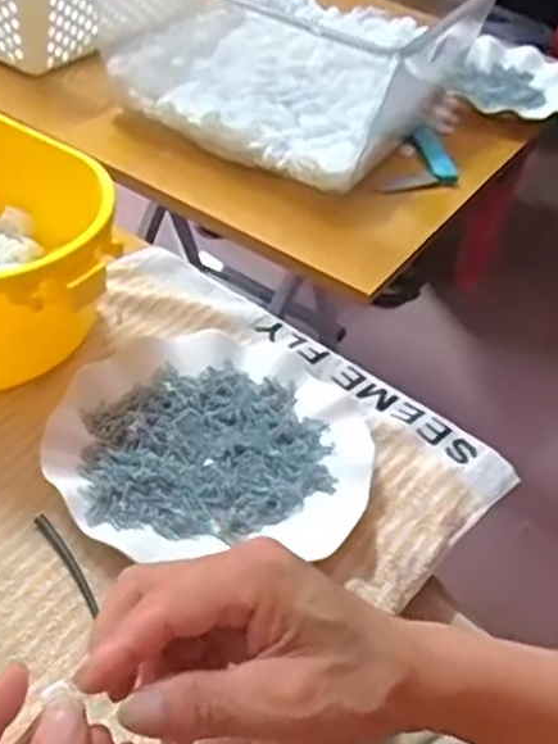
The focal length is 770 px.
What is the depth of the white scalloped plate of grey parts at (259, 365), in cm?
46.2
